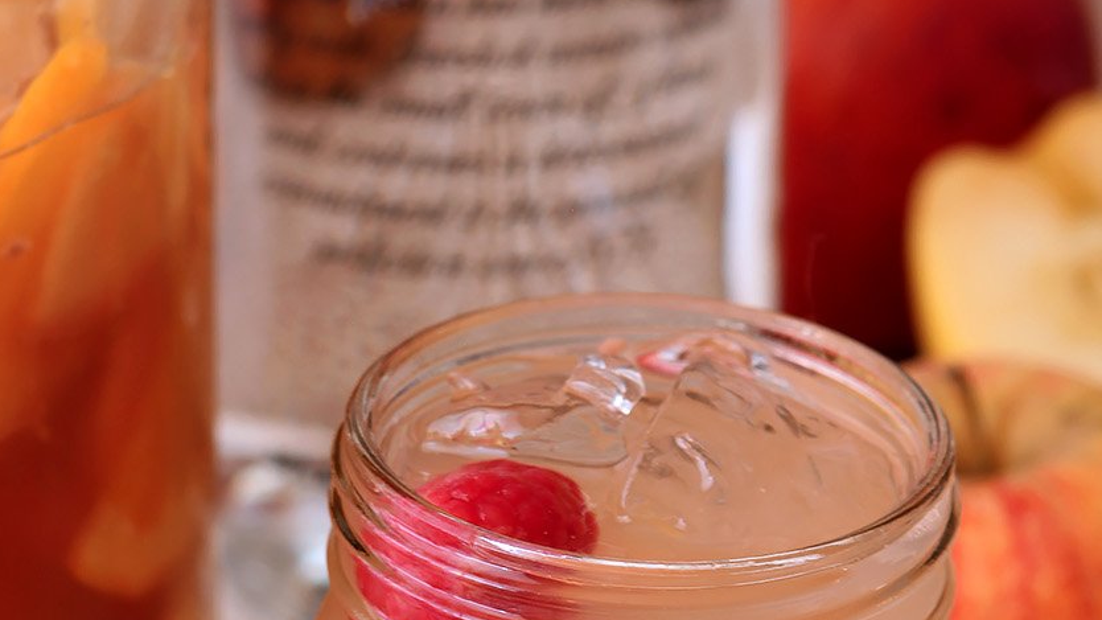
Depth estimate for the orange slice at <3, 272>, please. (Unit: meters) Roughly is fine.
I'd say 0.46 meters.
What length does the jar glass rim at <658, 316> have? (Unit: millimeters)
About 71 millimeters, I think.
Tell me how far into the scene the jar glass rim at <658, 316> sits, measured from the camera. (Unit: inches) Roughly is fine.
Depth: 18 inches.
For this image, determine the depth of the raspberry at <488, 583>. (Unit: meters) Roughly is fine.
The depth is 0.41 meters.
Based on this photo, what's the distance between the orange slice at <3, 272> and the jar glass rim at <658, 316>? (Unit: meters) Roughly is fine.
It comes to 0.08 meters.
